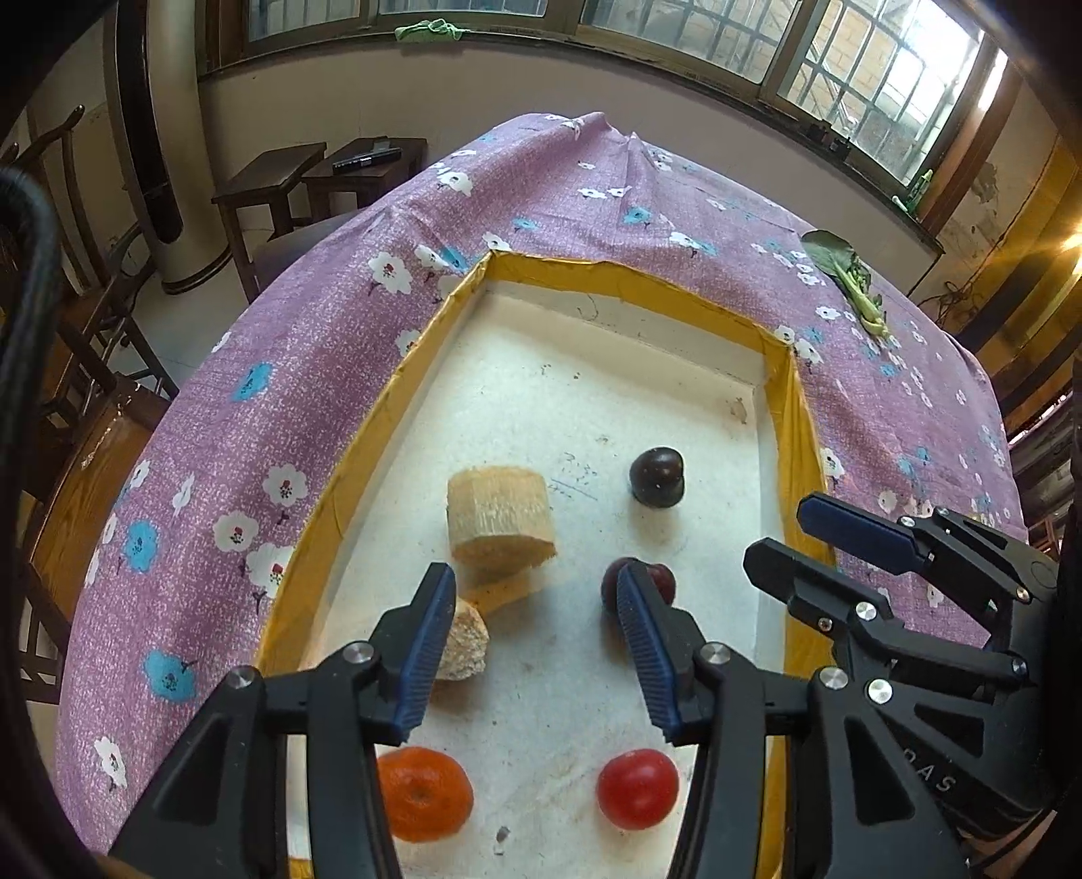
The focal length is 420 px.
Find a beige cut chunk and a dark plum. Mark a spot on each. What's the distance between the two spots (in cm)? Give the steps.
Beige cut chunk: at (501, 518), depth: about 13.6 cm
Dark plum: at (656, 476), depth: about 16.9 cm
Gap across the image: about 6.3 cm
Depth gap = 16.9 - 13.6 = 3.3 cm
Distance = sqrt(gap across the image^2 + depth gap^2) = sqrt(6.3^2 + 3.3^2) = 7.1 cm
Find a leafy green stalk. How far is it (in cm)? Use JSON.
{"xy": [846, 270], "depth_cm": 36.5}
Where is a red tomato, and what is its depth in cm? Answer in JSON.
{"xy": [636, 788], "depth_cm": 10.4}
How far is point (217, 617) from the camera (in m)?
0.12
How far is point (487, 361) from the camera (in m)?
0.21
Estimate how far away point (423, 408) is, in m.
0.19
